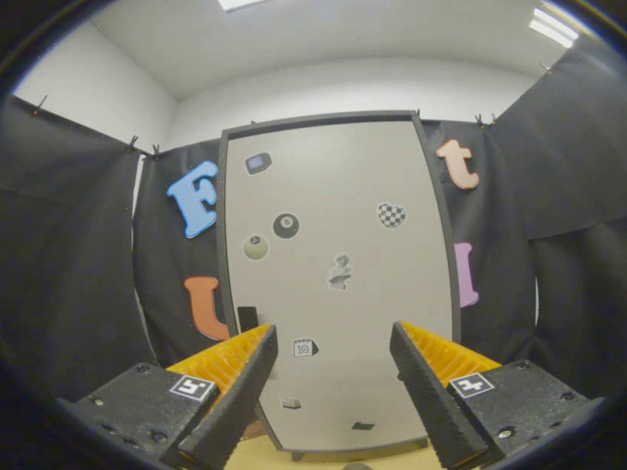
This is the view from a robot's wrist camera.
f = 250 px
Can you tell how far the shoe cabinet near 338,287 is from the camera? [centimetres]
36.2 centimetres
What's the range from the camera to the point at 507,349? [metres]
0.711 metres
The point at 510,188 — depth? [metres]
0.802 metres
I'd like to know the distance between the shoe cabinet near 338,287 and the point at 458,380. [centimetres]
30.0 centimetres
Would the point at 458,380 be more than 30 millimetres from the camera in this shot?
yep
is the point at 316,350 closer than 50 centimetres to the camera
yep
